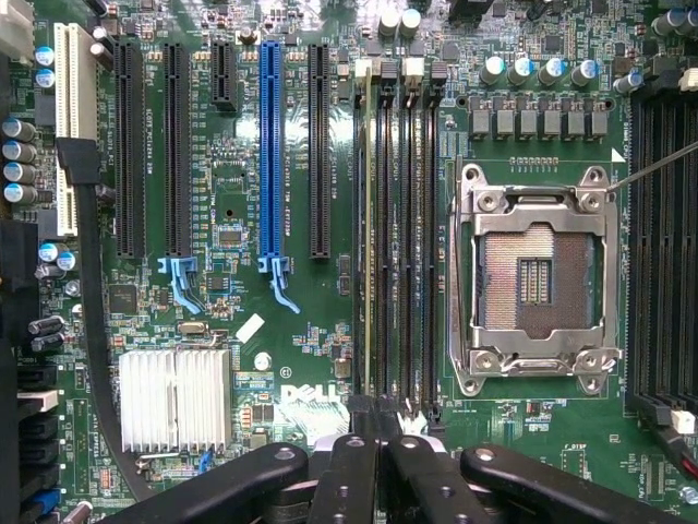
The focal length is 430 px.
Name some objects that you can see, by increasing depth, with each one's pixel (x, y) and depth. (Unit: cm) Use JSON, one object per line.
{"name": "black flat cable", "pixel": [79, 157], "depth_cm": 16.7}
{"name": "cylindrical capacitor", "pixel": [98, 50], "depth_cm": 17.4}
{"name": "blue expansion slot", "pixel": [272, 260], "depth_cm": 17.6}
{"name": "black RAM slot", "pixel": [176, 59], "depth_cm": 17.8}
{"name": "cylindrical capacitor", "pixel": [49, 252], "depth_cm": 18.0}
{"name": "black RAM slot", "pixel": [129, 82], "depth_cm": 18.1}
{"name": "cylindrical capacitor", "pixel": [410, 22], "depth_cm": 18.1}
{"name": "cylindrical capacitor", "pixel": [389, 20], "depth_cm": 18.1}
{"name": "cylindrical capacitor", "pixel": [520, 71], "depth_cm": 18.2}
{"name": "cylindrical capacitor", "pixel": [552, 71], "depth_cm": 18.2}
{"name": "cylindrical capacitor", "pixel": [493, 68], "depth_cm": 18.2}
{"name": "cylindrical capacitor", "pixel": [586, 71], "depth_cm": 18.3}
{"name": "cylindrical capacitor", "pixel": [51, 324], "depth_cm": 18.4}
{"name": "cylindrical capacitor", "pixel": [625, 85], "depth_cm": 18.6}
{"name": "cylindrical capacitor", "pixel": [665, 24], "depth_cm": 18.7}
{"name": "black RAM slot", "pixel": [320, 174], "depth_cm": 18.7}

